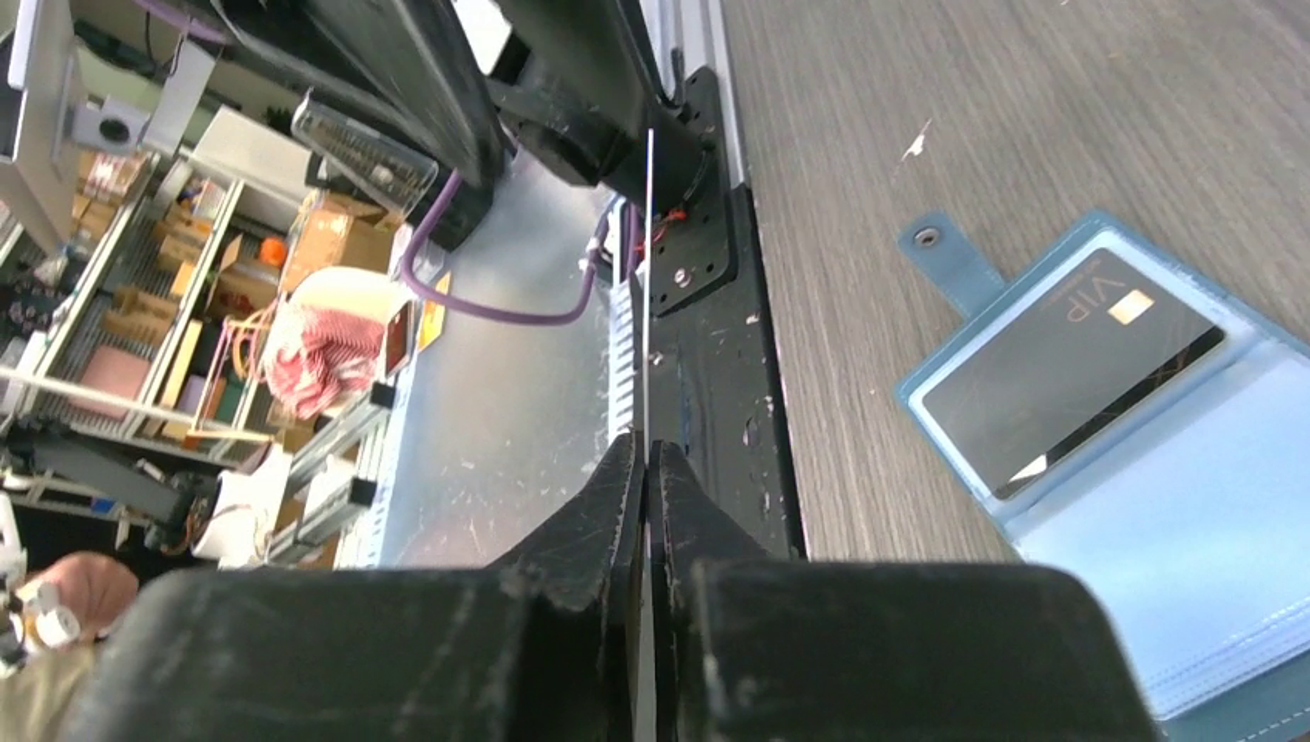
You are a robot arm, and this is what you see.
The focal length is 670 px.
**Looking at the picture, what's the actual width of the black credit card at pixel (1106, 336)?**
Best guess: 2.0 inches.

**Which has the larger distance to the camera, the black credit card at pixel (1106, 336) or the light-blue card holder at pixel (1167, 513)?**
The black credit card is more distant.

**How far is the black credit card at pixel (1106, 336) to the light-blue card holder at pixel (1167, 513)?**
~2.5 inches

